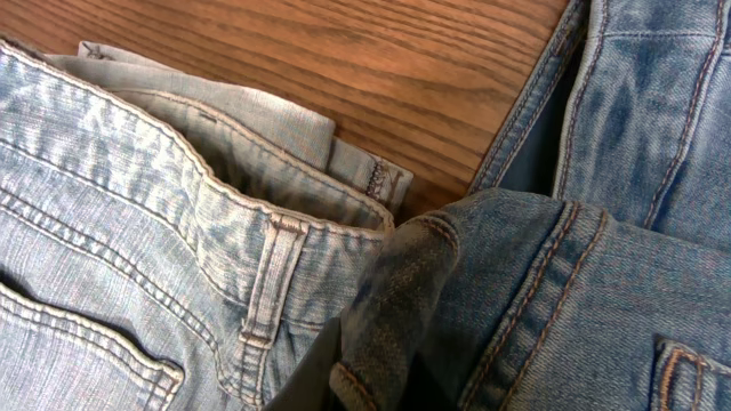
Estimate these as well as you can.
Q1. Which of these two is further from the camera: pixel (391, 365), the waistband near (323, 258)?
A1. The waistband near (323, 258).

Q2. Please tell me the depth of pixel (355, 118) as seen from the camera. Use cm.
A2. 17.1 centimeters.

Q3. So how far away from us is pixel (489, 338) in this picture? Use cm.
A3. 12.7 centimeters.

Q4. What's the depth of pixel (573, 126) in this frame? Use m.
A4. 0.139 meters.

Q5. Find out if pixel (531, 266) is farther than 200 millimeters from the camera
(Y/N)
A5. N.

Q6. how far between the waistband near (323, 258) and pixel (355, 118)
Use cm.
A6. 7.6 centimeters.

